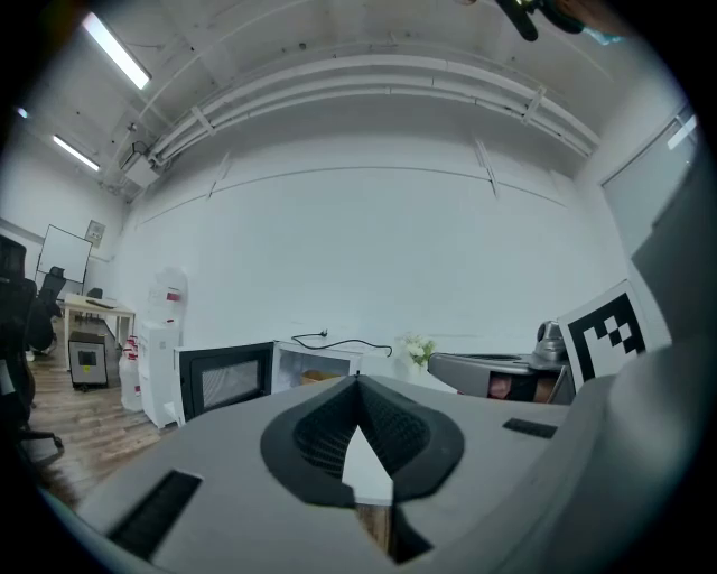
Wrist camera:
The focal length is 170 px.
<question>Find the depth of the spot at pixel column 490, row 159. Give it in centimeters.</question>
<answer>~105.5 centimetres</answer>
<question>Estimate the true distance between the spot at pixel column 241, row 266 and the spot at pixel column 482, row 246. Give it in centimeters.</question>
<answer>~168.7 centimetres</answer>
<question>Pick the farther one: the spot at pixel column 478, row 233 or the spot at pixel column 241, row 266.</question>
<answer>the spot at pixel column 241, row 266</answer>
